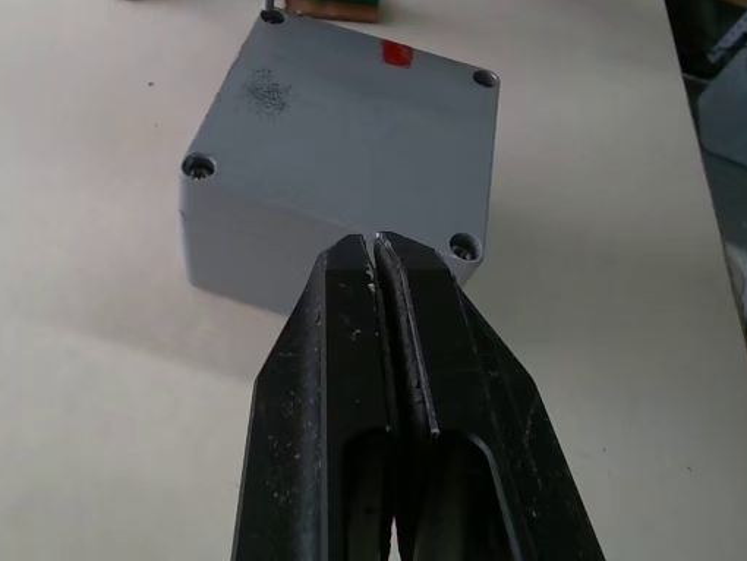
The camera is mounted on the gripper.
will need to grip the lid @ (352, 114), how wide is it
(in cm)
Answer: About 7.6 cm, judging by the image.
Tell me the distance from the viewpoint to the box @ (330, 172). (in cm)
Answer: 14.7 cm, roughly.
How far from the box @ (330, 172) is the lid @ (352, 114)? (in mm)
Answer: About 22 mm.
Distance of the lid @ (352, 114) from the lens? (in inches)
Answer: The lid @ (352, 114) sits about 6.3 in away.
